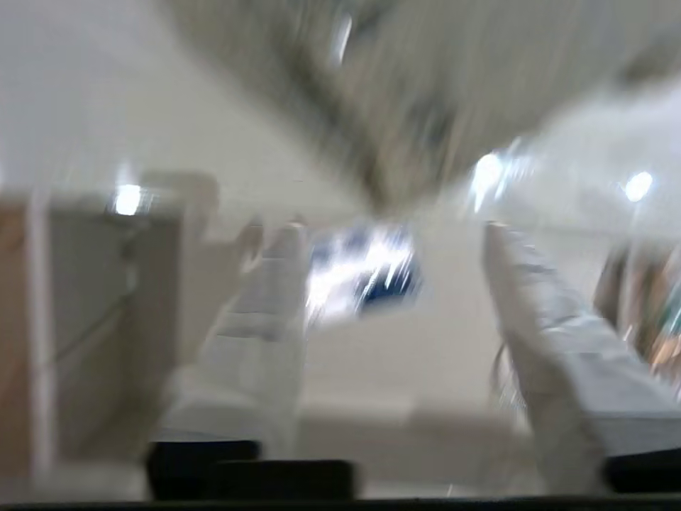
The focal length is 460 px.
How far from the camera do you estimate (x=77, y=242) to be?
1.473 feet

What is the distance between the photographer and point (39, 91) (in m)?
0.352

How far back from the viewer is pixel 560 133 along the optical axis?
0.366m

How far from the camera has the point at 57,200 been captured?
1.188 ft

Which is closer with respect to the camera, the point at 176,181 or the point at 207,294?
the point at 176,181

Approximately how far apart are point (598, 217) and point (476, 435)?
0.330 m

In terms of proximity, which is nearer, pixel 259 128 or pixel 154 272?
pixel 259 128

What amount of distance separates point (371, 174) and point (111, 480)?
0.372m

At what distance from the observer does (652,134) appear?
0.363 m

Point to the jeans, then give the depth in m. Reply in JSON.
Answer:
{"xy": [411, 92], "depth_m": 0.323}

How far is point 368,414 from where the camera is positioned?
1.894ft

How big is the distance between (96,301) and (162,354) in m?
0.112

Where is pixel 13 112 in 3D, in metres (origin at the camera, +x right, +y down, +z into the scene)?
(-0.244, -0.107, 0.353)

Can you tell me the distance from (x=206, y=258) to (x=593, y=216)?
409 millimetres

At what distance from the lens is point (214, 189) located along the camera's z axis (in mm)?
366

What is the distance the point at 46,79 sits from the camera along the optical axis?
35.2 cm

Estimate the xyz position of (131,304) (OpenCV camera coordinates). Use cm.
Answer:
(-25.0, 5.9, 56.0)
